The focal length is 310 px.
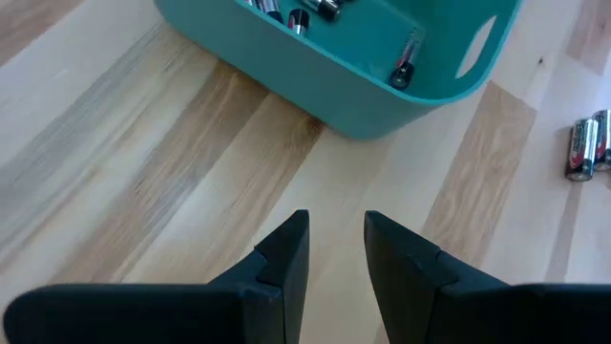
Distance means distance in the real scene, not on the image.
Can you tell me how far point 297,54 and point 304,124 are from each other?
0.07 metres

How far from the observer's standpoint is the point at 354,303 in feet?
0.58

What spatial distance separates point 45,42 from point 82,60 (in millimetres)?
24

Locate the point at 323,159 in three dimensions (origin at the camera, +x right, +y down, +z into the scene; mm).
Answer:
(9, -11, 196)

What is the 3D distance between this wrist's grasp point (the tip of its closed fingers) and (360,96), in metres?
0.07

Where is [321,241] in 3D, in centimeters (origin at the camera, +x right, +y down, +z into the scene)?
(0.8, 3.9, 18.3)

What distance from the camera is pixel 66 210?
16.2cm

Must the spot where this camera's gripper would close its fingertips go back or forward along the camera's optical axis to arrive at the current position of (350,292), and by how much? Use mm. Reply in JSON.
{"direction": "forward", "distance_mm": 69}

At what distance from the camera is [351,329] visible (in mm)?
174

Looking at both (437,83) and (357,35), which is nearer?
(437,83)

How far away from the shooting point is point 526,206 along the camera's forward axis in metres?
0.22

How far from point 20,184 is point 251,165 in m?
0.12

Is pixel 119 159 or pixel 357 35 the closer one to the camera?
pixel 119 159

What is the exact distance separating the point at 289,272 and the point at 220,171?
0.411 feet

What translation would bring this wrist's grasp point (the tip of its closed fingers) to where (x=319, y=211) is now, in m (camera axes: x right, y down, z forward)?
(-0.004, 0.003, 0.077)

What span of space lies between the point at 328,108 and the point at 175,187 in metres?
0.10

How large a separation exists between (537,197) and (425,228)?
94mm

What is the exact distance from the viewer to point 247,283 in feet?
0.20

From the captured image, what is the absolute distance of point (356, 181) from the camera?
0.20 metres

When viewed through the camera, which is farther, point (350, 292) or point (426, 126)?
point (426, 126)

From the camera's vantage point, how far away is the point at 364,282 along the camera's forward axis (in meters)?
0.18

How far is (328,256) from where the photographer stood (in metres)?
0.18

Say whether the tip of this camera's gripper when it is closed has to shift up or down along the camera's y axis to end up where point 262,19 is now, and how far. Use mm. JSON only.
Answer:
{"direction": "up", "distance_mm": 83}

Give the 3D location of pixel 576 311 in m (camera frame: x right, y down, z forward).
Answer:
(0.031, 0.016, 0.035)

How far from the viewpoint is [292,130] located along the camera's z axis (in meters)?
0.20
